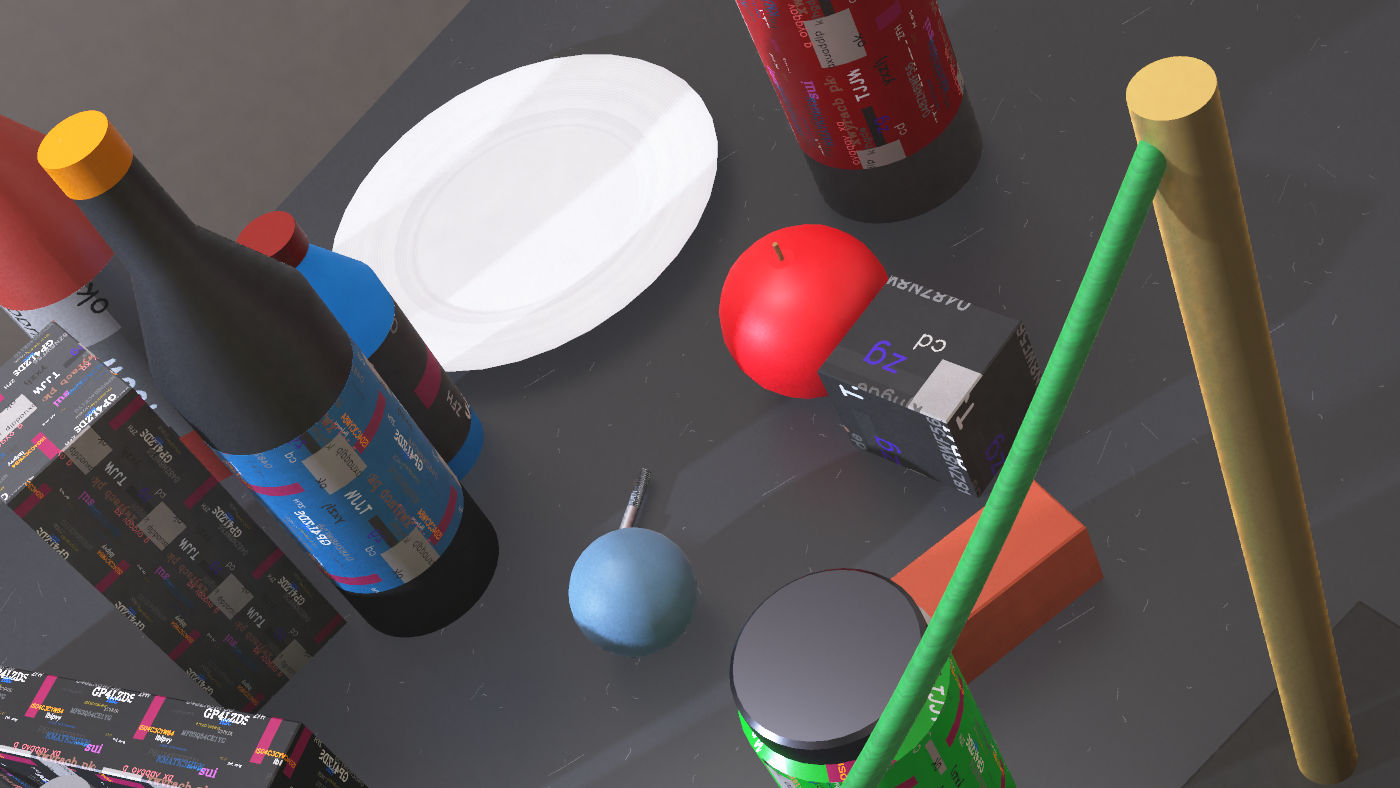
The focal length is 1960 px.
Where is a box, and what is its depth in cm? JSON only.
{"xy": [152, 525], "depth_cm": 84.7}
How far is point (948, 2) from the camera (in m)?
1.07
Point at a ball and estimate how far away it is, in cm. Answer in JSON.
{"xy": [633, 592], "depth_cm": 83.4}
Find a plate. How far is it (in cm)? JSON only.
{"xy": [534, 205], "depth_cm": 108.3}
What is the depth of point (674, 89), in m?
1.09
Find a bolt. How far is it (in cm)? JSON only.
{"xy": [636, 499], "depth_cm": 92.4}
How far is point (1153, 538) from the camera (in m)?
0.82
